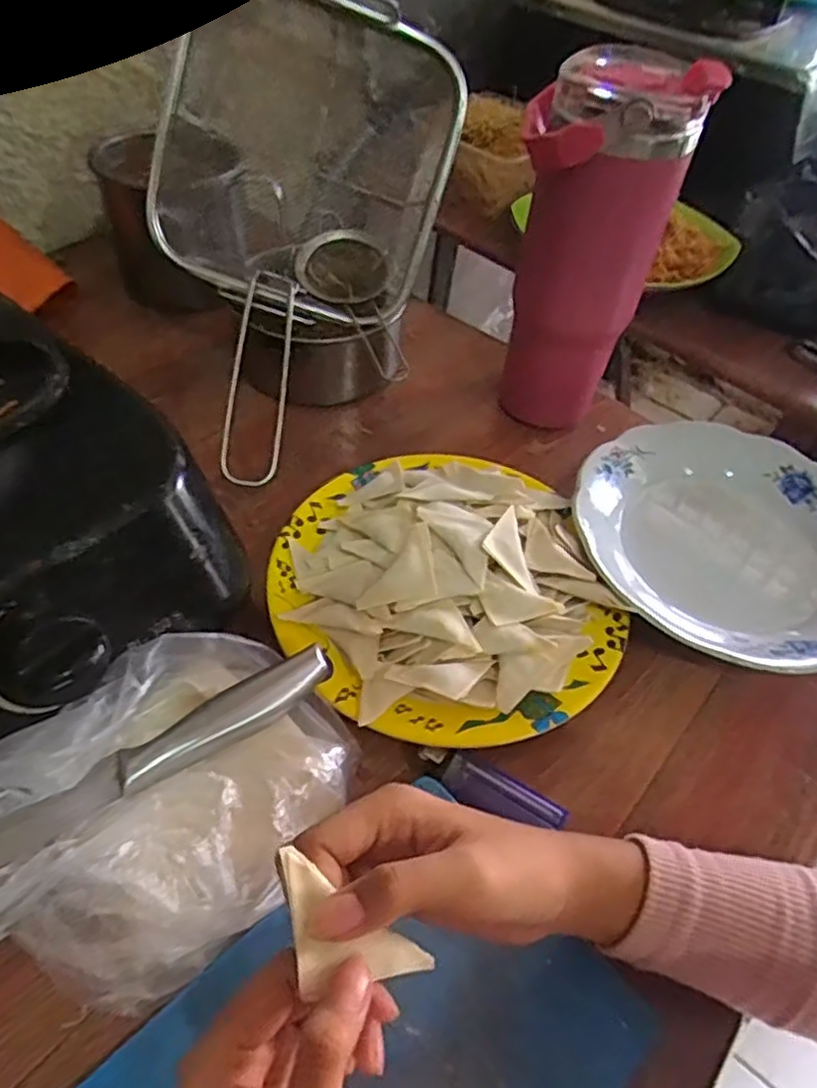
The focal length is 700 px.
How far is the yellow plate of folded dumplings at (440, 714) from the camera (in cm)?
42.4
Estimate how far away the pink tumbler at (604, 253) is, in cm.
48.3
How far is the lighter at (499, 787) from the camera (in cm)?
35.9
